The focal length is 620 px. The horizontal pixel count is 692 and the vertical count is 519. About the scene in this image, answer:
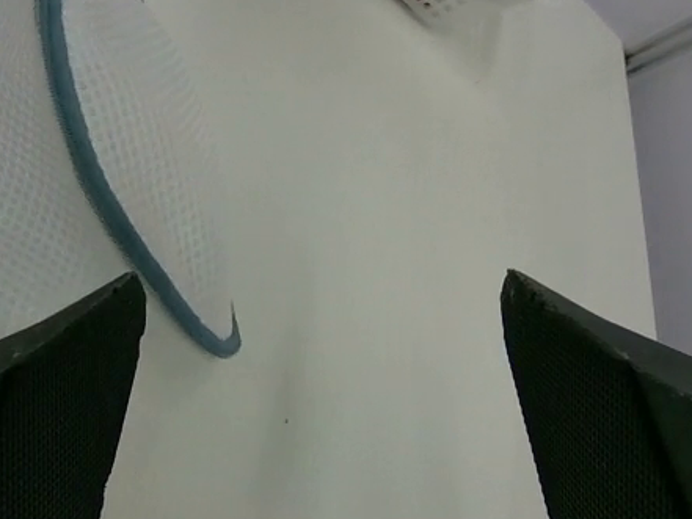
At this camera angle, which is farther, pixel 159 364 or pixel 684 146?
pixel 684 146

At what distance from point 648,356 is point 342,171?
30.0 centimetres

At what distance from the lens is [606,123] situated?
68.7 centimetres

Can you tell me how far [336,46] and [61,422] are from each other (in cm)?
36.3

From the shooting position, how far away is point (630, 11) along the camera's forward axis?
0.78 meters

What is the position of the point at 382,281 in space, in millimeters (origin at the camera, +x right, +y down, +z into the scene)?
(22, 13, 386)

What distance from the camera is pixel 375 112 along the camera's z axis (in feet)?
1.40

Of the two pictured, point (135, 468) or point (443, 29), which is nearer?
point (135, 468)

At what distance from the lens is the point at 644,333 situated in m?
0.60

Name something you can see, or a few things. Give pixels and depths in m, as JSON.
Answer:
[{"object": "counter", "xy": [367, 232], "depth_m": 0.390}]

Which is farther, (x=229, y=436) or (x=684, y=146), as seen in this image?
(x=684, y=146)

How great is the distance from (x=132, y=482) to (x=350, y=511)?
12.0 centimetres

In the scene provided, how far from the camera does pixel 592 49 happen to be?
0.73 meters

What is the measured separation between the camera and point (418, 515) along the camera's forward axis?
35.8 centimetres

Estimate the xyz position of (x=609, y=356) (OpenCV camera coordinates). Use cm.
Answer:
(4.3, 1.6, 10.1)

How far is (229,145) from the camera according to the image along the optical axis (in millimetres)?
336

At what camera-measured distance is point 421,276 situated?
16.21 inches

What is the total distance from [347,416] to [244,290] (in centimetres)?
9.1
